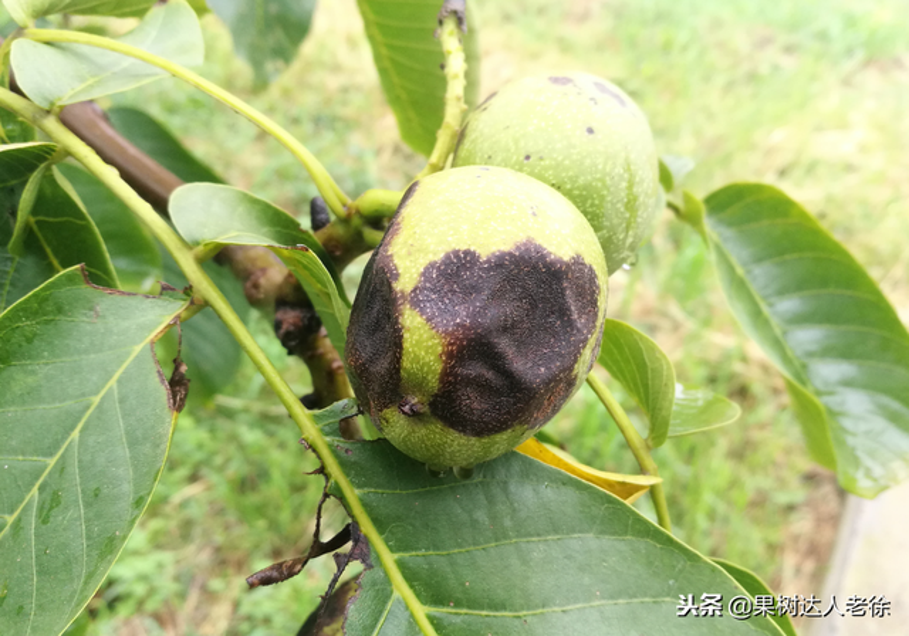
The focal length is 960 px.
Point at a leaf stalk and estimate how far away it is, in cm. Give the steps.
Position in the image: (220, 97)
Opposite edges: (27, 29), (348, 199)
Apparent size = √((348 − 27)² + (199 − 29)²) = 363 px
Physical size ≈ 6.2 cm
Depth = focal length × physical size / apparent size = 960 × 6.2 / 363 = 16.4 cm
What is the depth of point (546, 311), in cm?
13.9
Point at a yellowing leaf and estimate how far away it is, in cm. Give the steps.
Position in the image: (590, 474)
Opposite edges: (519, 446), (645, 491)
Apparent size = √((645 − 519)² + (491 − 446)²) = 134 px
Physical size ≈ 2.3 cm
Depth = focal length × physical size / apparent size = 960 × 2.3 / 134 = 16.5 cm
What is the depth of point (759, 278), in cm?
22.1
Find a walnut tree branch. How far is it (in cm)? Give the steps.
Position in the image: (240, 259)
Opposite edges: (70, 105), (354, 420)
Apparent size = √((354 − 70)² + (420 − 105)²) = 424 px
Physical size ≈ 8.1 cm
Depth = focal length × physical size / apparent size = 960 × 8.1 / 424 = 18.3 cm
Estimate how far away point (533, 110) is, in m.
0.17
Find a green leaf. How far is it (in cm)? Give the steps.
Position in the image: (267, 232)
Opposite edges: (182, 186), (350, 311)
Apparent size = √((350 − 182)² + (311 − 186)²) = 209 px
Physical size ≈ 3.5 cm
Depth = focal length × physical size / apparent size = 960 × 3.5 / 209 = 16.1 cm
